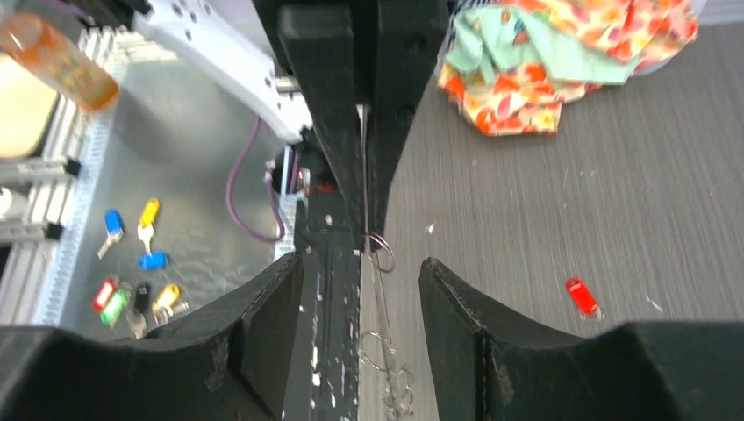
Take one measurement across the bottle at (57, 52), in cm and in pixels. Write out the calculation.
Actual size: about 7.7 cm
Edges: (39, 78), (68, 39)
Apparent size = sqrt((68 - 39)^2 + (78 - 39)^2) = 49 px
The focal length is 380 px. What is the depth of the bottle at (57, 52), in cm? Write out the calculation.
Distance from the camera = focal length * actual size / apparent size = 380 * 7.7 / 49 = 59.7 cm
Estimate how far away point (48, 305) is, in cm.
58.6
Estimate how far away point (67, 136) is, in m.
0.690
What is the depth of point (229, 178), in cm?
61.4
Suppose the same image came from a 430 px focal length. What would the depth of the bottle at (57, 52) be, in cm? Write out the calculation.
Distance from the camera = focal length * actual size / apparent size = 430 * 7.7 / 49 = 67.6 cm
